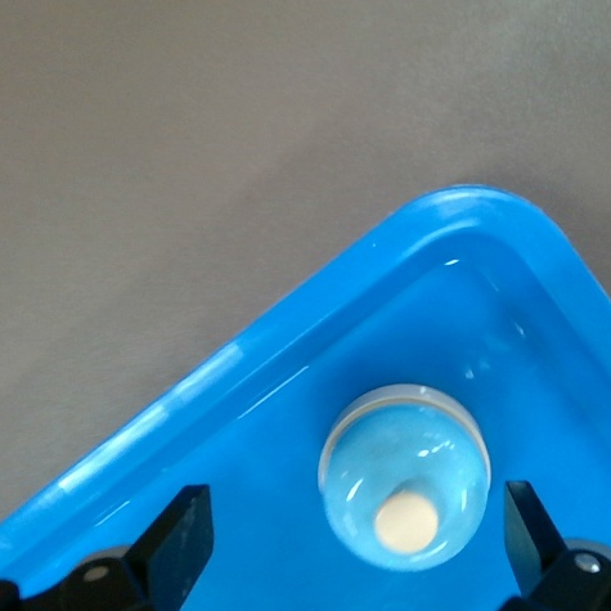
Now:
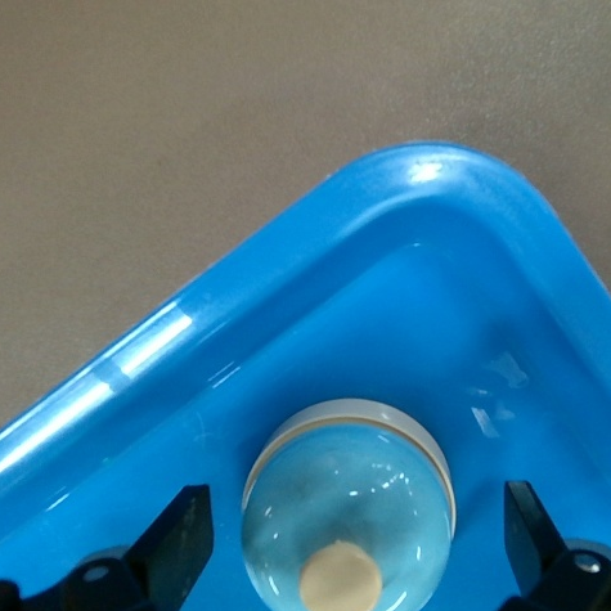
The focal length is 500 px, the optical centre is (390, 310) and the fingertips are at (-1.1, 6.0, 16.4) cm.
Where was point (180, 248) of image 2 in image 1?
[266, 266]
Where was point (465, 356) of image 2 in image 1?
[490, 342]
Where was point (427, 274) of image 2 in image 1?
[460, 283]
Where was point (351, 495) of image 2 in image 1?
[408, 458]
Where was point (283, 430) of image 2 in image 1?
[350, 410]
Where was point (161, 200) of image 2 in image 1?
[250, 227]
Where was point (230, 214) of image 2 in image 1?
[306, 238]
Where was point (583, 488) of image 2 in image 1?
[590, 452]
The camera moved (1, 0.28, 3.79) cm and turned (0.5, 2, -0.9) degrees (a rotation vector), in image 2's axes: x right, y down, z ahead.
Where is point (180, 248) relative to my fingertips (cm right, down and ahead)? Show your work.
Match in image 1: (266, 266)
Lens distortion: small
Corrected for the turn = (266, 266) rotated by (-0.5, -2, 0.9) degrees = (248, 268)
Shift in x = 248 - 180 = 68 px
Pixels from centre = 248 - 390 = -142 px
Depth = (focal length * move right - pixels from centre * move ahead) / shift = (500 * 1 - (-142) * 3.79) / 68 = (500 - (-538.18)) / 68 = 1038.18 / 68 = 15.3 cm
Right of the camera = (x - centre x) * depth / focal length = (180 - 390) * 15.3 / 500 = -6.4 cm
Down from the camera = (y - centre y) * depth / focal length = (248 - 310) * 15.3 / 500 = -1.9 cm
Offset = (right, down, depth) - fingertips = (-6.4, -1.9, 15.3) - (-1.1, 6.0, 16.4) = (-5.3, -7.9, -1.1) cm
Between the fingers? no
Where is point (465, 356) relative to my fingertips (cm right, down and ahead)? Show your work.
Match in image 1: (490, 342)
Lens distortion: small, but the point shifts too little to triangulate reliably
Depth by eye ≈ 15.3 cm
Right of the camera = (x - centre x) * depth / focal length = (465 - 390) * 15.3 / 500 = 2.3 cm
Down from the camera = (y - centre y) * depth / focal length = (356 - 310) * 15.3 / 500 = 1.4 cm
Offset = (right, down, depth) - fingertips = (2.3, 1.4, 15.3) - (-1.1, 6.0, 16.4) = (3.4, -4.6, -1.1) cm
Between the fingers? no
